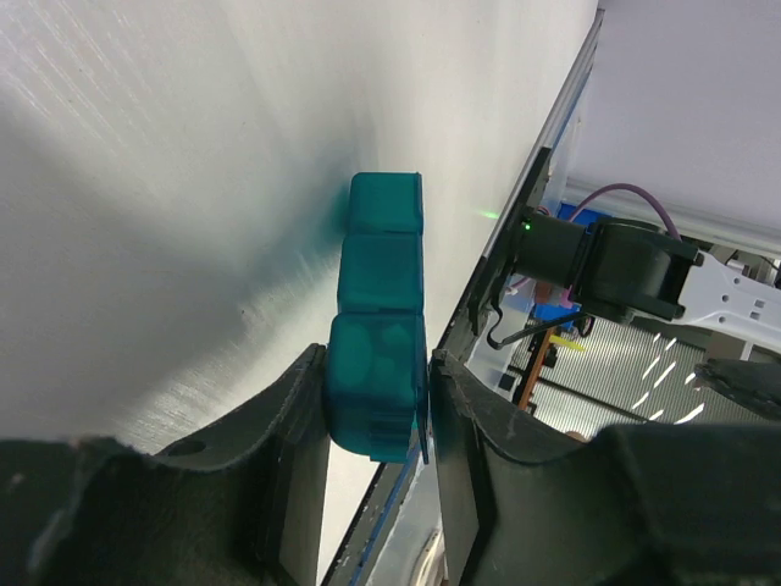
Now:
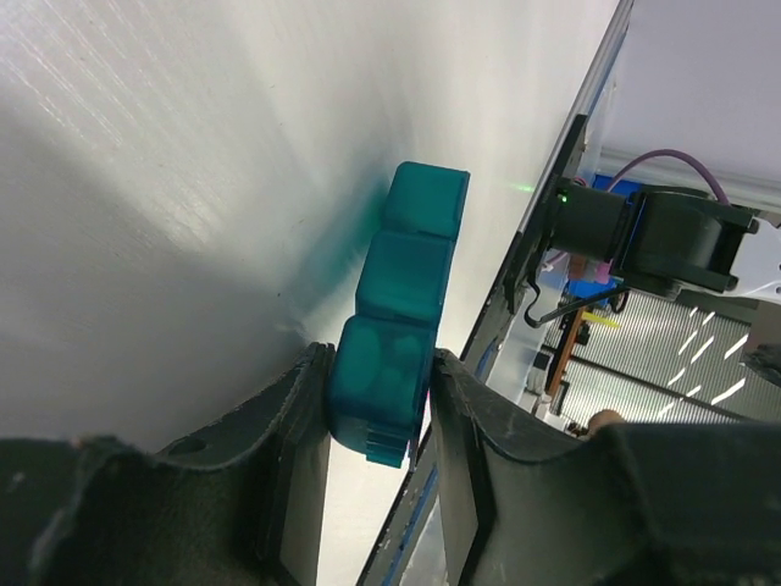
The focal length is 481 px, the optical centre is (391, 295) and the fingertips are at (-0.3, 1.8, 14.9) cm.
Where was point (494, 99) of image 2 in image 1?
[459, 128]
